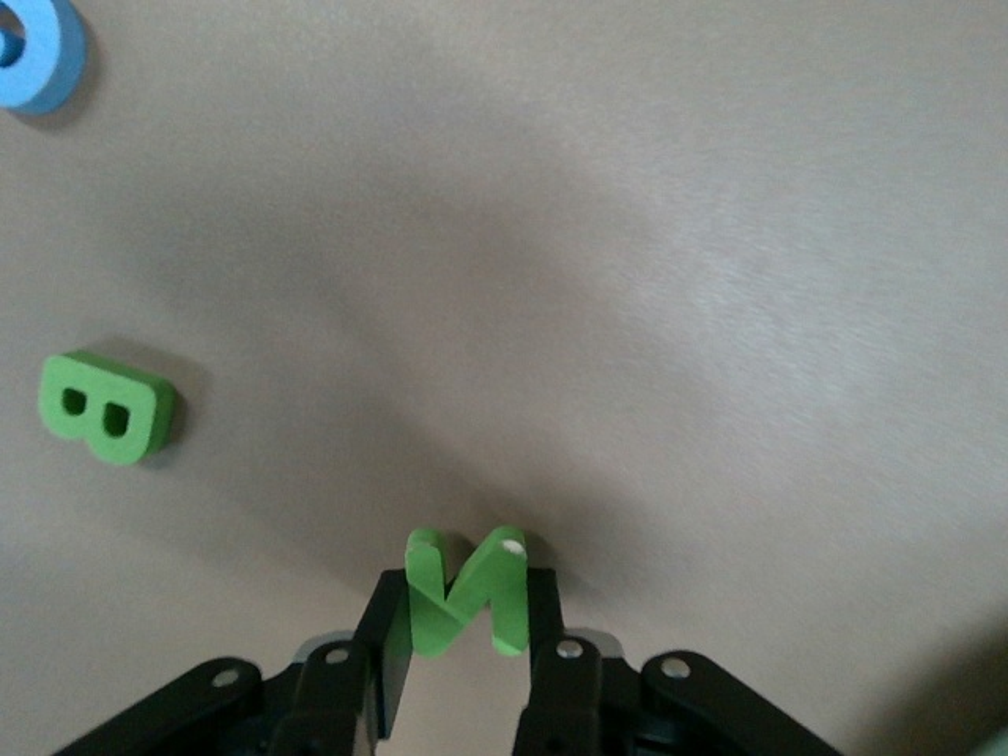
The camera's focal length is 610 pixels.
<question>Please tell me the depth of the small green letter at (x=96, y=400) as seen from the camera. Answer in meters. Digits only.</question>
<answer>0.155</answer>
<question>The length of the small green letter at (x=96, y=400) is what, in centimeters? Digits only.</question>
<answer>3.3</answer>
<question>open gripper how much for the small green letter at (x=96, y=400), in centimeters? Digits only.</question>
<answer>2.4</answer>
